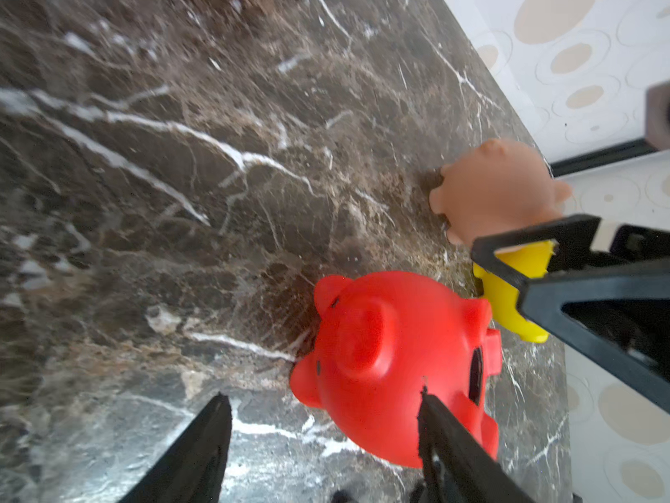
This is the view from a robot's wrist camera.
Depth to pixel (21, 454), please. -> about 108 mm
Which has the larger distance to the camera, pixel (410, 162) or the marble tabletop seen at (34, 261)? -> pixel (410, 162)
does the camera sit more than 400 mm from pixel (619, 431) -> yes
Depth-wise, which is further back, pixel (630, 59) or pixel (106, 160)? -> pixel (630, 59)
Compare the depth of pixel (151, 211) and pixel (507, 93). Which is farther? -> pixel (507, 93)
Next, the distance between pixel (507, 93) and the marble tabletop seen at (34, 261). -> about 773 mm
